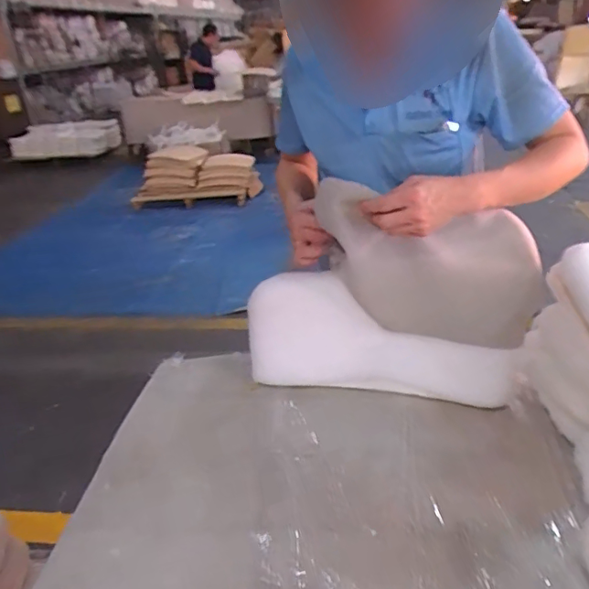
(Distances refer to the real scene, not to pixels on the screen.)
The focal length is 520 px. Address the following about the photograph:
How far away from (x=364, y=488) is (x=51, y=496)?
4.662ft

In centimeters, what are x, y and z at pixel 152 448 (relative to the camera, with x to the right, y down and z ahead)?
(-23.4, 25.3, 85.2)

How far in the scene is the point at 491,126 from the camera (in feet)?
2.85

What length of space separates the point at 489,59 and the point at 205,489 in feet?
2.57

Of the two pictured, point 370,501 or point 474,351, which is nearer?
point 370,501

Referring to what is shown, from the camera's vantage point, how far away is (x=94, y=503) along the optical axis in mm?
750

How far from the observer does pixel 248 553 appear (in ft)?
2.24

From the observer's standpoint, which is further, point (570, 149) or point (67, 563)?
point (570, 149)

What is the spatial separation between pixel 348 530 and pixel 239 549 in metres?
0.15

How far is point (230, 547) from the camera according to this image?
0.69 metres

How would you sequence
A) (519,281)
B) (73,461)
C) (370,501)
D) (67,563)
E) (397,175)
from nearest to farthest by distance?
(67,563) → (370,501) → (519,281) → (397,175) → (73,461)

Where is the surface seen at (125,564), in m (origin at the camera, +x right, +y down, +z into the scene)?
(-0.218, 0.350, 0.671)

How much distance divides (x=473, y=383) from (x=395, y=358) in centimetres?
13.9

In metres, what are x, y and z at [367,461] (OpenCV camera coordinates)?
(0.114, 0.262, 0.813)

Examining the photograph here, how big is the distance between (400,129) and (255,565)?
0.69 m

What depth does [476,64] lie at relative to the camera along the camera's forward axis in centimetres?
80.5

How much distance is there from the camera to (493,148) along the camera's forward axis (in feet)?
2.96

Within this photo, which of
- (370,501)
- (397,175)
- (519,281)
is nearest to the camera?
(370,501)

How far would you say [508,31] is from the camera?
77.6cm

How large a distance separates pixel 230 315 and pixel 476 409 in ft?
6.60

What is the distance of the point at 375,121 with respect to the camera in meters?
0.87

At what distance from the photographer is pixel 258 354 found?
0.98 m

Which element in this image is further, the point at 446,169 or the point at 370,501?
the point at 446,169
